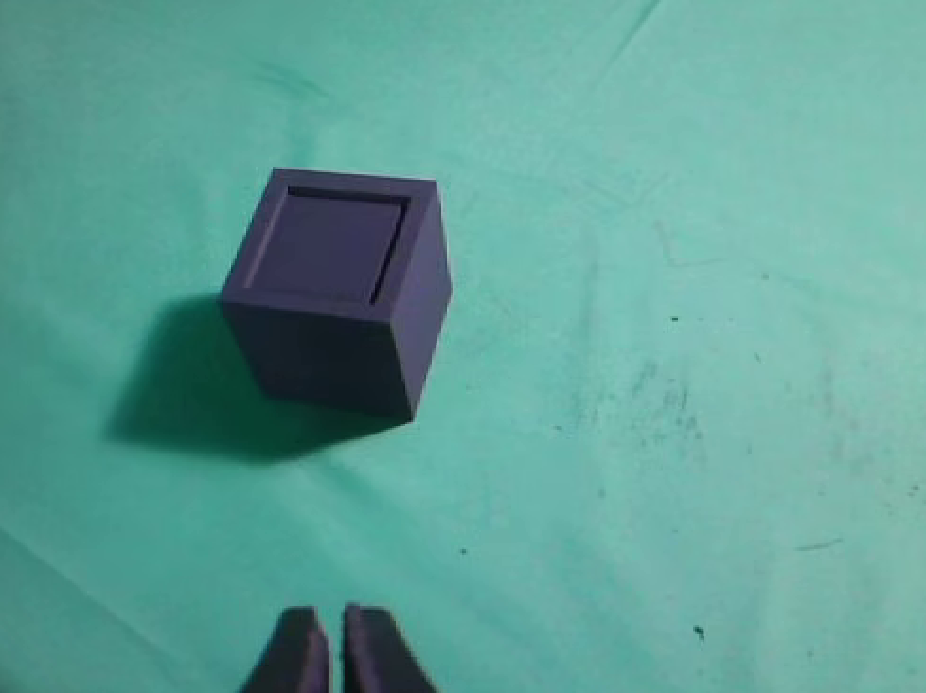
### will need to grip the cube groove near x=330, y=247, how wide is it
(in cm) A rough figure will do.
~5 centimetres.

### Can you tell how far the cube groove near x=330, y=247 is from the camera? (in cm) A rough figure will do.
~41 centimetres.

